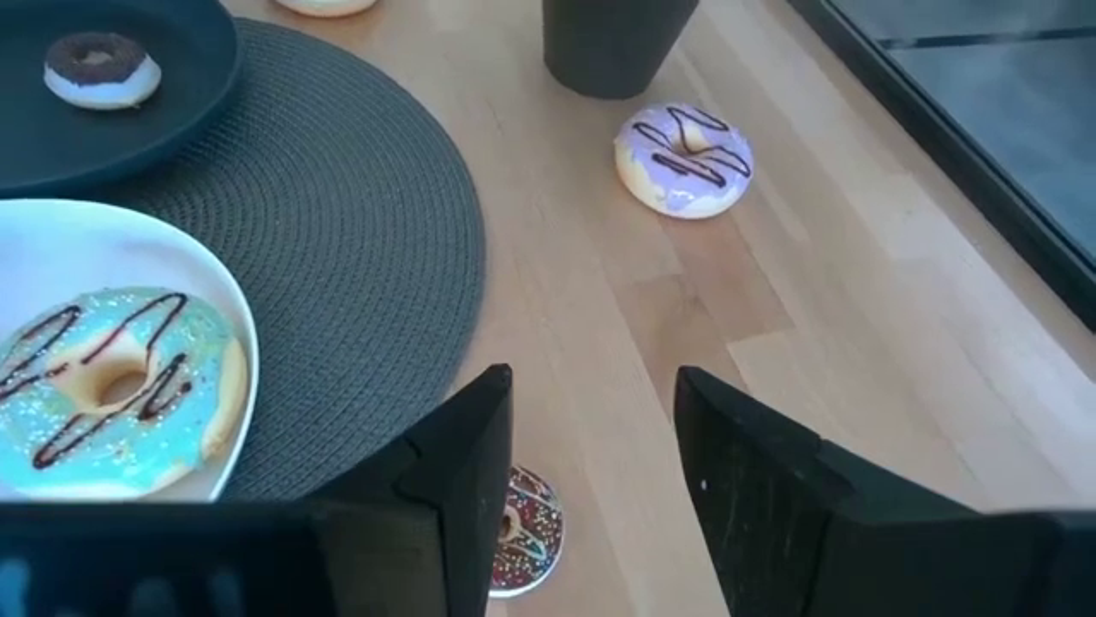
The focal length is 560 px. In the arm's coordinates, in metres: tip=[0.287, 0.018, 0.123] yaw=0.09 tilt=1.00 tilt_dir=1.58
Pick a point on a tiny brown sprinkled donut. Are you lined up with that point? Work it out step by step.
Tiny brown sprinkled donut: at (100, 67)
Spot straight below the gripper: (534, 549)
Gap right in the image: about -0.240 m
Gap up in the image: about 0.225 m
Image right, in the arm's axes = (cos(yaw), sin(yaw)) = (cos(0.09), sin(0.09)) = (0.996, 0.090)
Image up, in the arm's axes = (-sin(yaw), cos(yaw)) = (-0.090, 0.996)
Move = gap right * image right + gap up * image up = -0.240 * (0.996, 0.090) + 0.225 * (-0.090, 0.996) = (-0.259, 0.202) m
New position = tip + move = (0.287, 0.018) + (-0.259, 0.202) = (0.028, 0.220) m
Length of the move = sqrt((-0.259)^2 + 0.202^2) = 0.328 m
Lined up (within 0.02 m)? 0.328 >= 0.02, so no
